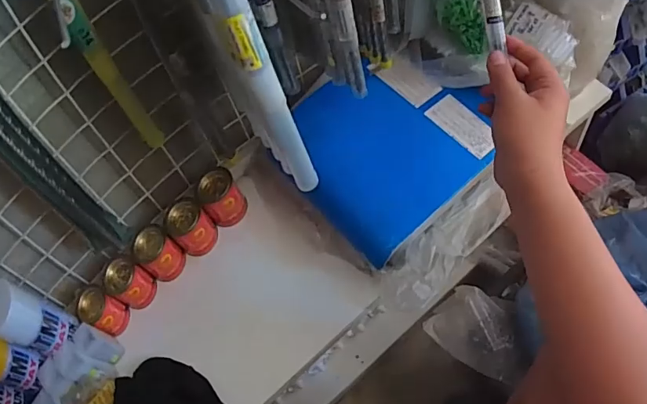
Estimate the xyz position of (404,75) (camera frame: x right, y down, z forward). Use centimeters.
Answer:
(10.3, -17.4, 64.3)

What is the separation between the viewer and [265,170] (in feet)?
2.304

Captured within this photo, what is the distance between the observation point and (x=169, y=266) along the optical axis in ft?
2.079

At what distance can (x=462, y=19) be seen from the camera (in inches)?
22.63

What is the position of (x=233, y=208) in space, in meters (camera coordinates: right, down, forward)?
(-0.123, 0.006, 0.652)

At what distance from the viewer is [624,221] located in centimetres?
64.2

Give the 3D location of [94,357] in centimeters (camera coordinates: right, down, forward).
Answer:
(-31.2, 18.1, 56.0)

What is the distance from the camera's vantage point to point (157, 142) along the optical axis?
1.741ft

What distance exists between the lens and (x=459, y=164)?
58.0 centimetres

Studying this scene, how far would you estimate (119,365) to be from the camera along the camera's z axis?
61.2cm

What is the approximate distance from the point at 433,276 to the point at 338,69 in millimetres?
274

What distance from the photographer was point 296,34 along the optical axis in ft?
1.935

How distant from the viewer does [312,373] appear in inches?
32.65

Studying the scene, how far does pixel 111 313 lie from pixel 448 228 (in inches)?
18.29
